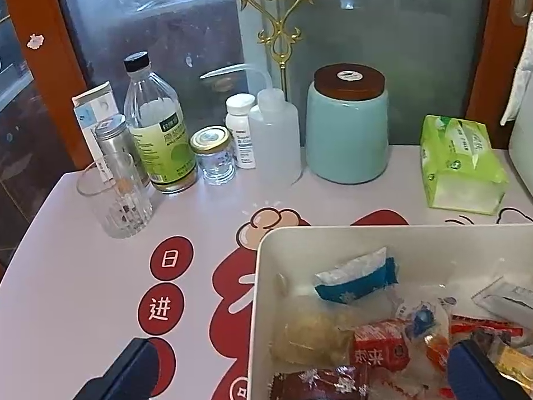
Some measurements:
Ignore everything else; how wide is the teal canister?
10.1 cm.
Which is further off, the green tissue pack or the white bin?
The green tissue pack.
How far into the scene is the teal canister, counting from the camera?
37.6 cm.
